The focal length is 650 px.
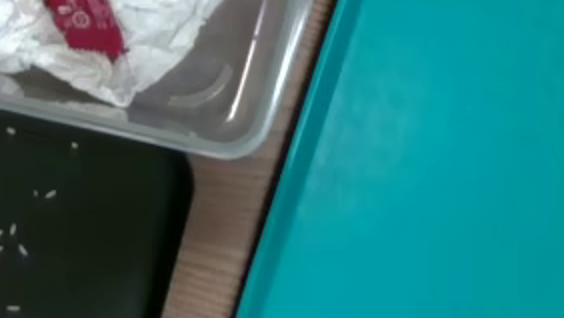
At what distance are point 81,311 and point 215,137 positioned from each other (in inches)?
4.99

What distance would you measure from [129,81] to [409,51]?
0.541 feet

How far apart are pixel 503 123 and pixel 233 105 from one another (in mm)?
166

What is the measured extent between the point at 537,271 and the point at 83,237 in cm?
27.7

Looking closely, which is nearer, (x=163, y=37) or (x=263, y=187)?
(x=163, y=37)

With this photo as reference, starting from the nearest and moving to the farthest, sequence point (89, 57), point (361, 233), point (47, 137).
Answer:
point (89, 57) → point (47, 137) → point (361, 233)

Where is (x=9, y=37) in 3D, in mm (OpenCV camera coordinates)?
(-144, -64, 342)

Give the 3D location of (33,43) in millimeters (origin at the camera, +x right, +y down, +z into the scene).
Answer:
(-131, -61, 340)

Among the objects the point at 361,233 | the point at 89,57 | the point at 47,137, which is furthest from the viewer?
the point at 361,233

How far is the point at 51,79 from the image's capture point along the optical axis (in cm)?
34.8

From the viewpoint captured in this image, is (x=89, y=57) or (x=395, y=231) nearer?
(x=89, y=57)

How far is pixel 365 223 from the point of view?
0.393 metres

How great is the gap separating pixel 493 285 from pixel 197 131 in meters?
0.206

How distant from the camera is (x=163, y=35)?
346 mm

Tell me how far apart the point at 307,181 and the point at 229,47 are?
0.297ft

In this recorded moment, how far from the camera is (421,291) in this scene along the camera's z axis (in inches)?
15.74

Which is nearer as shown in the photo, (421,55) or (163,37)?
(163,37)

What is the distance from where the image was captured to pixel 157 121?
0.358m

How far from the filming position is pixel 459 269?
1.318 feet

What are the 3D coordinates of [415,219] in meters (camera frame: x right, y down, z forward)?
(0.081, 0.036, 0.396)

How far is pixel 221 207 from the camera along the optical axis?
1.256 feet

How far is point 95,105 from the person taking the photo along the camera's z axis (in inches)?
13.41

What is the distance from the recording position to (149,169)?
0.375 metres
